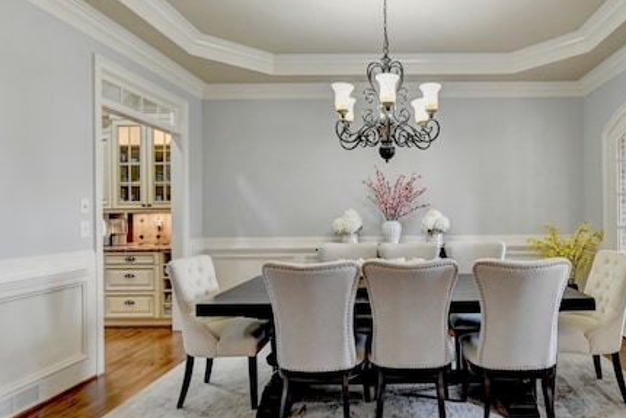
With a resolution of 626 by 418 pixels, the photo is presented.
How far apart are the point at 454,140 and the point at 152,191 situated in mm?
3485

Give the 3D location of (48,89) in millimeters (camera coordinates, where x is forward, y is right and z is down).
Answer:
(3220, -1676, -771)

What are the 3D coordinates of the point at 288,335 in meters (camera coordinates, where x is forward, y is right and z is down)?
(2.44, -0.11, 0.66)

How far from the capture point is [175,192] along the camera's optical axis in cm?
501

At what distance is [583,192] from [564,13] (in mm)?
2123

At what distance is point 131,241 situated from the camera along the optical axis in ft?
19.1

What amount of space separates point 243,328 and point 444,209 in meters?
2.86

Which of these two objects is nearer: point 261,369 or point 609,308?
point 609,308

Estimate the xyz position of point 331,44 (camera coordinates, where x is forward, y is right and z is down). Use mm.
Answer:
(4434, 190, -1583)

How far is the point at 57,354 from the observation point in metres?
3.28

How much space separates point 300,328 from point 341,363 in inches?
11.2

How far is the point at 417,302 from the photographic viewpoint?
231cm

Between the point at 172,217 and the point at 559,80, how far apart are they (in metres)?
4.40

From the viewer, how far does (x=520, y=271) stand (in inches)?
85.0

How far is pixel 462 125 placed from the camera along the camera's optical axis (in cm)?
497

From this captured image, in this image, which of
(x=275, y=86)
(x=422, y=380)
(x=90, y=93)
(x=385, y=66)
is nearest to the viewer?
(x=422, y=380)

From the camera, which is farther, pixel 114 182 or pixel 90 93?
pixel 114 182

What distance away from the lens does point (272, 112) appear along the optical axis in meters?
5.30

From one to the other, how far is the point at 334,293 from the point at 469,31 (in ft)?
9.44

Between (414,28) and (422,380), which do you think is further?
(414,28)

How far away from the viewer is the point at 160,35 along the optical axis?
392cm

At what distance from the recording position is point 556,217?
4826mm

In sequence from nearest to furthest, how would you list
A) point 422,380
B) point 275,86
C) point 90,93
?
point 422,380 < point 90,93 < point 275,86
